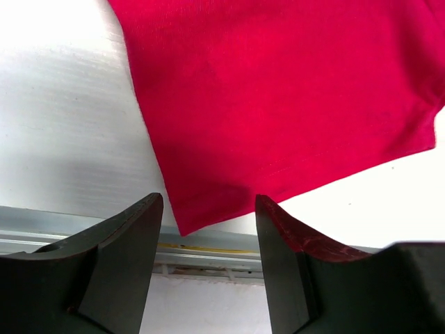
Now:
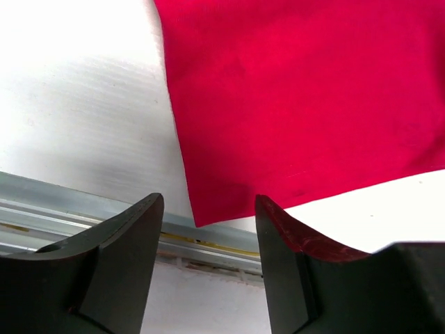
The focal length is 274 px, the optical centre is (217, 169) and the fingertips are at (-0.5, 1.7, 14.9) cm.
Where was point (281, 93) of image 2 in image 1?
[255, 94]
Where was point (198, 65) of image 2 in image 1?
[166, 72]
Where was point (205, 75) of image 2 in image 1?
[174, 82]
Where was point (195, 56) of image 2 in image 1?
[162, 63]
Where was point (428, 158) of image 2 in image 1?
[400, 143]
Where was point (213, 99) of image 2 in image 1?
[185, 105]
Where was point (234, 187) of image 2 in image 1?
[218, 190]
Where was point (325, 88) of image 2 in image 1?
[298, 85]
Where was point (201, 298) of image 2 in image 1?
[190, 301]
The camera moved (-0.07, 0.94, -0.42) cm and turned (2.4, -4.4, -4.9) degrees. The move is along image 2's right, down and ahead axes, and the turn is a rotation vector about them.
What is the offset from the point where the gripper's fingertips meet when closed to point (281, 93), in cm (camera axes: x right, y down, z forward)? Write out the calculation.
Same point in image 1: (255, 94)
Lens distortion: small
Without the rotation = (255, 94) rotated by (-2.4, 4.4, 4.9) degrees = (282, 110)
Parallax in y = 110 - 93 = 17 px
Pixels from centre = 110 - 169 = -59 px
Depth = (focal length * move down - pixels from centre * move ahead) / parallax = (274 * 0.94 - (-59) * (-0.42)) / 17 = (257.56 - 24.78) / 17 = 232.78 / 17 = 13.7 cm
Right of the camera = (x - centre x) * depth / focal length = (281 - 217) * 13.7 / 274 = 3.2 cm
Down from the camera = (y - centre y) * depth / focal length = (93 - 169) * 13.7 / 274 = -3.8 cm
Offset = (right, down, depth) - fingertips = (3.2, -3.8, 13.7) - (-0.5, 1.7, 14.9) = (3.7, -5.5, -1.2) cm
Would closing now pinch that exact spot? no
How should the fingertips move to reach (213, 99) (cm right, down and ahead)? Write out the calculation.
Same point in image 1: (185, 105)
Lens distortion: small
Without the rotation = (185, 105) rotated by (-2.4, 4.4, 4.9) degrees = (211, 116)
Parallax in y = 116 - 99 = 17 px
Pixels from centre = 116 - 169 = -53 px
Depth = (focal length * move down - pixels from centre * move ahead) / parallax = (274 * 0.94 - (-53) * (-0.42)) / 17 = (257.56 - 22.26) / 17 = 235.3 / 17 = 13.8 cm
Right of the camera = (x - centre x) * depth / focal length = (213 - 217) * 13.8 / 274 = -0.2 cm
Down from the camera = (y - centre y) * depth / focal length = (99 - 169) * 13.8 / 274 = -3.5 cm
Offset = (right, down, depth) - fingertips = (-0.2, -3.5, 13.8) - (-0.5, 1.7, 14.9) = (0.3, -5.2, -1.1) cm
Would closing now pinch that exact spot? no
